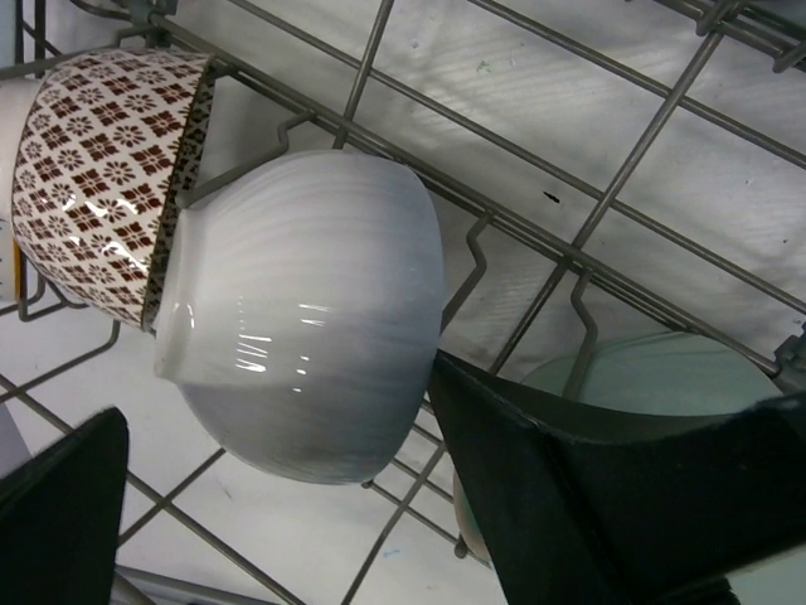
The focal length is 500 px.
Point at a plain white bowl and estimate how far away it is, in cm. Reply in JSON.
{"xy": [300, 311], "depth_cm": 12.2}
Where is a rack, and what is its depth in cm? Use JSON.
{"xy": [753, 25], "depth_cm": 15.7}
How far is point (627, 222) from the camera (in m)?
0.206
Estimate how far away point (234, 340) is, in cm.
12.4
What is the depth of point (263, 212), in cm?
12.8
